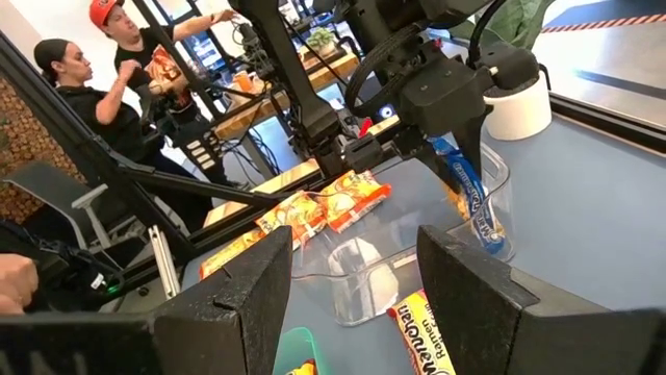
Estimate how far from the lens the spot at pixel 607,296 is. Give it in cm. 29.3 cm
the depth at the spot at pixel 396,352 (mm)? 342 mm
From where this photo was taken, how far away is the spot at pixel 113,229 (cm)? 235.1 cm
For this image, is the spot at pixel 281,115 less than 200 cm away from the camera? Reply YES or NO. YES
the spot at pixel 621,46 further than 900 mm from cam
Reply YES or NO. YES
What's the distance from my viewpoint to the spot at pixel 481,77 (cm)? 27.5 cm
